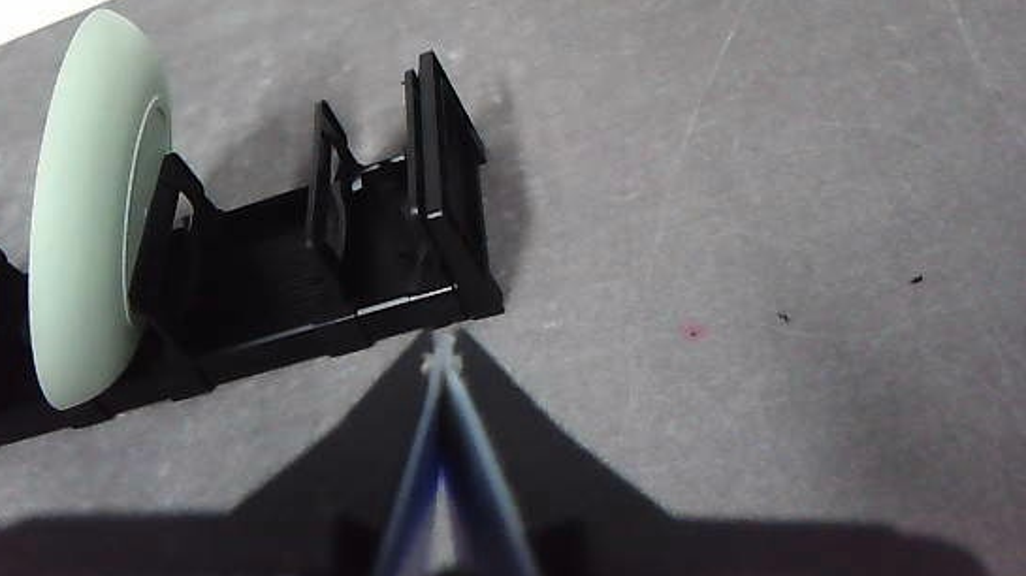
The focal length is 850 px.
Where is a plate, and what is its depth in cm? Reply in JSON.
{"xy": [104, 144], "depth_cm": 35.8}
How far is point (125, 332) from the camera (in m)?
0.41
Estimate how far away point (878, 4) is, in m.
0.45
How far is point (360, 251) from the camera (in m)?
0.47
